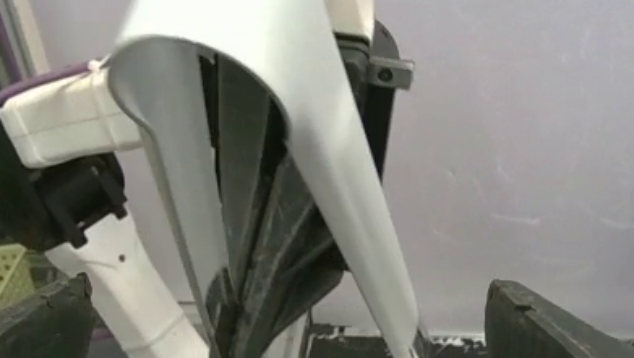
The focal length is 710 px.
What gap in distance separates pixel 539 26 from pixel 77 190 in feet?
1.58

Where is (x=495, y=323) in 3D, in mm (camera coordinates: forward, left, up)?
(137, -35, -28)

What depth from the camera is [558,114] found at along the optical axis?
77.1cm

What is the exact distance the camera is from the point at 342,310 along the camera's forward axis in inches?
36.20

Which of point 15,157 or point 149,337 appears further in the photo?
point 149,337

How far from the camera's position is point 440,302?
0.92 metres

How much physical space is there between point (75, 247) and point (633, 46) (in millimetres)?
575

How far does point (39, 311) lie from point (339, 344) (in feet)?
2.59

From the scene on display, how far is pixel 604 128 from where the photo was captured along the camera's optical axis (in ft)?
2.54

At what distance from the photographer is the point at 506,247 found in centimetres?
86.6

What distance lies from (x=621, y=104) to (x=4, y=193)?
61.5cm

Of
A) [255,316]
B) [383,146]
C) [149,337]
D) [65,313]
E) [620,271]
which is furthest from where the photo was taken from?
[620,271]

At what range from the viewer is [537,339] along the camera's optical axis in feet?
0.37

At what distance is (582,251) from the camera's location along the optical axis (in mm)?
856

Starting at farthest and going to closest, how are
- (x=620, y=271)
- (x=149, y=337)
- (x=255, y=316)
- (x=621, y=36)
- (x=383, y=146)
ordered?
(x=620, y=271), (x=621, y=36), (x=149, y=337), (x=383, y=146), (x=255, y=316)

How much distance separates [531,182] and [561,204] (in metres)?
0.05

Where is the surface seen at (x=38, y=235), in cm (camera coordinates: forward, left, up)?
(55.0, 21.9, -4.5)

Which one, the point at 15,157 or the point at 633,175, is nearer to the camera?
the point at 15,157

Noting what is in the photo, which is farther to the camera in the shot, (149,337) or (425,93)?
(425,93)

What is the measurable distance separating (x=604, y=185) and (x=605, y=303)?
0.18 meters

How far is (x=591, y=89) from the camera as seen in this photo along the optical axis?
752mm

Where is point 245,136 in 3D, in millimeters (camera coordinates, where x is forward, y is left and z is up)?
(255, 26, 15)

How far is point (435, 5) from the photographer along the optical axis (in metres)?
0.73
